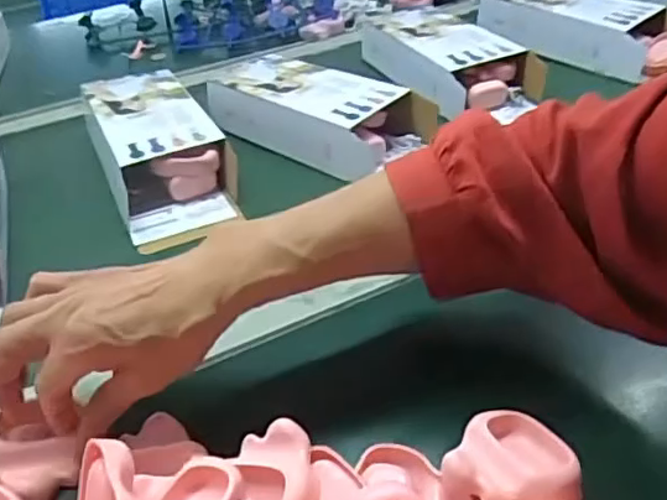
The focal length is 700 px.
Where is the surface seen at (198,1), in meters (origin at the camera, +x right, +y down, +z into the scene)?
(-0.206, -0.379, 1.048)

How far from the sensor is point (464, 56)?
0.724 meters

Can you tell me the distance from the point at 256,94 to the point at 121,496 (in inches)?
18.17

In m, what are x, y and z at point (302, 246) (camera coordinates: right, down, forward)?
(-0.017, -0.002, 0.384)

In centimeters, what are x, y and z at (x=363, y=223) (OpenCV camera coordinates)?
(1.6, -1.5, 39.2)

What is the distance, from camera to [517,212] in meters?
0.380

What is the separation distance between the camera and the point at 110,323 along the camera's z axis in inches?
14.08

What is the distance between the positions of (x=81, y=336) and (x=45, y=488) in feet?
0.319

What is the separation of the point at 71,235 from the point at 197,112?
17.7 centimetres

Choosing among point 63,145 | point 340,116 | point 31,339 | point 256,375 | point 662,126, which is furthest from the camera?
point 63,145

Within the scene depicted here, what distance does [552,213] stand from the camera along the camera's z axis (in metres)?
0.380

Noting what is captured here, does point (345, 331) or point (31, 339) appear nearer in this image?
point (31, 339)

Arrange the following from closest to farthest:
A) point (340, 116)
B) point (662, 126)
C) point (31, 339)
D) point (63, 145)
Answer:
point (662, 126)
point (31, 339)
point (340, 116)
point (63, 145)

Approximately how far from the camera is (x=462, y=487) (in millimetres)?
360

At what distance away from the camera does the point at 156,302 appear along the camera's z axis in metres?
0.368

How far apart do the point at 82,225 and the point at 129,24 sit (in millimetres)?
429

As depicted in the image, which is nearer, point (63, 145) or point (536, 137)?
point (536, 137)

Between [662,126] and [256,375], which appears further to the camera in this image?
[256,375]

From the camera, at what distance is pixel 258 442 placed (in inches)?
15.14

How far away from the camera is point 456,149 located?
1.275ft

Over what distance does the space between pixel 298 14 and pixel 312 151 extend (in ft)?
1.167

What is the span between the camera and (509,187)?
0.382 meters

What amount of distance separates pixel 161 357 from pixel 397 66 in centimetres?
49.8
